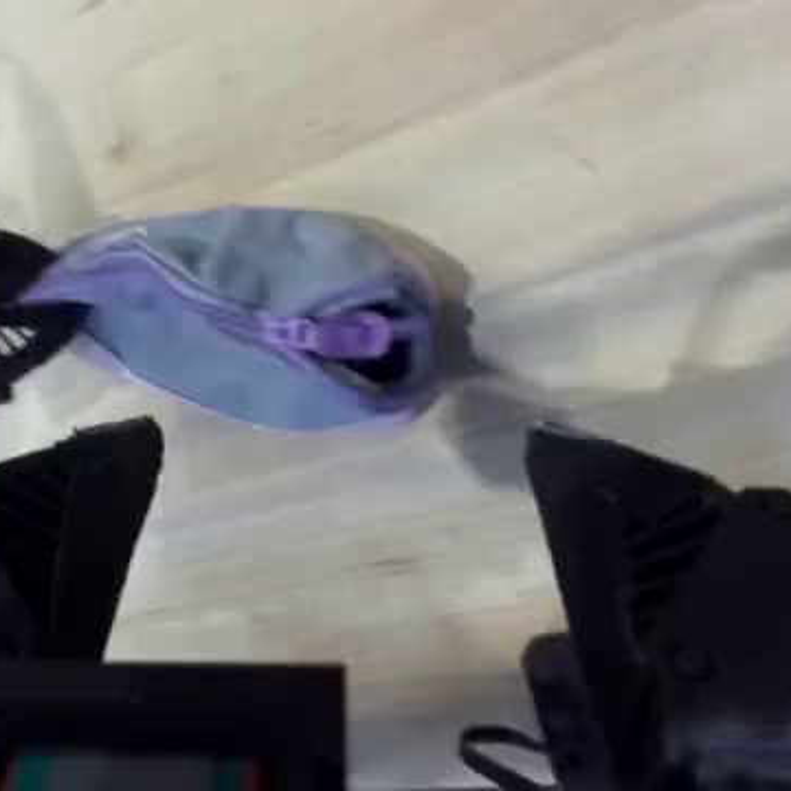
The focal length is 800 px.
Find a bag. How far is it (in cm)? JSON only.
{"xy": [262, 310], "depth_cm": 32.9}
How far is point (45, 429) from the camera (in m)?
0.486
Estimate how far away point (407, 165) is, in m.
0.373
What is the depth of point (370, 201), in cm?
38.3
